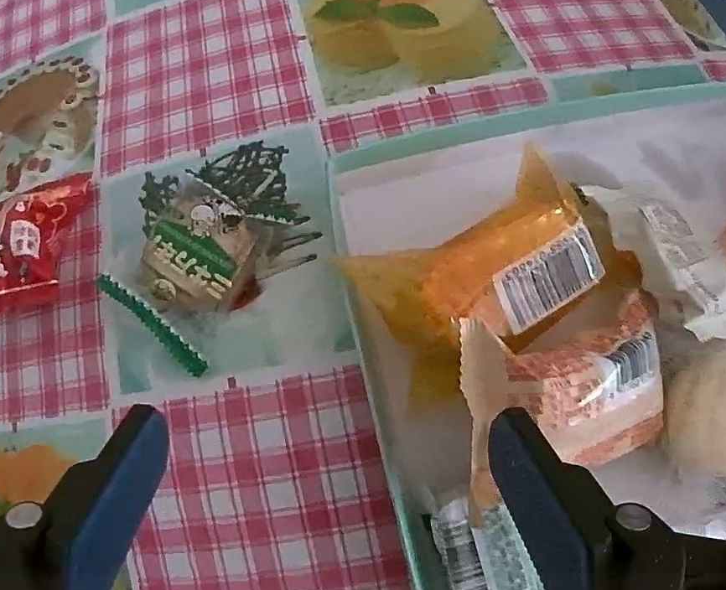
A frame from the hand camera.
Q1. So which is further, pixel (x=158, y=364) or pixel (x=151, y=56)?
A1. pixel (x=151, y=56)

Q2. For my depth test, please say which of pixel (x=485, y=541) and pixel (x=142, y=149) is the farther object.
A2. pixel (x=142, y=149)

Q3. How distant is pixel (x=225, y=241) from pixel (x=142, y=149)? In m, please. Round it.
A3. 0.09

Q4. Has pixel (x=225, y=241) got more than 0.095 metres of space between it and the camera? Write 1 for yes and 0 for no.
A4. 1

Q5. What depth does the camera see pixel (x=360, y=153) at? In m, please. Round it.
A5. 0.21

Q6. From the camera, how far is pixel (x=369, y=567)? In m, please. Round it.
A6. 0.19

